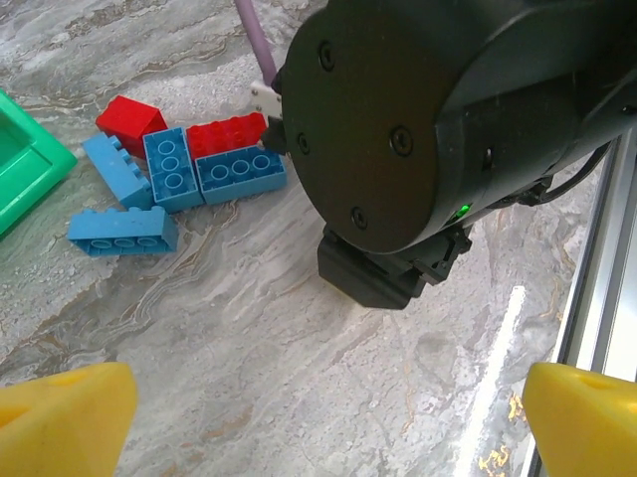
The depth of pixel (x=173, y=46) is 0.379 meters.
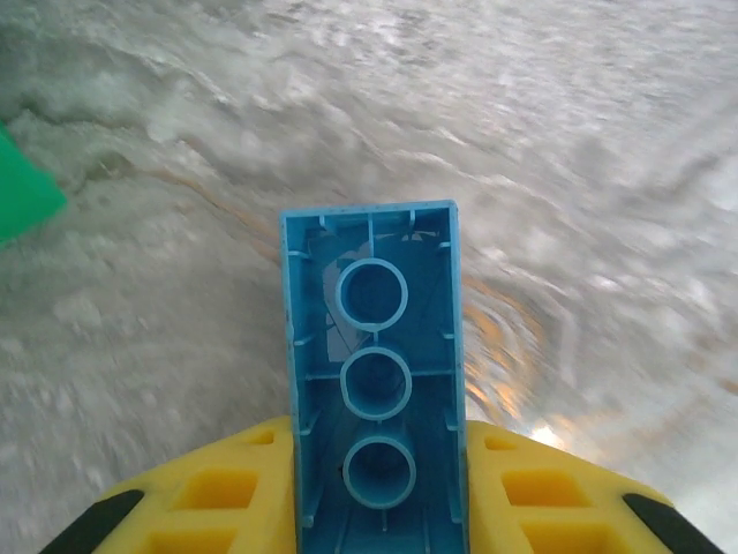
The depth of pixel (x=532, y=87) is 0.125 meters.
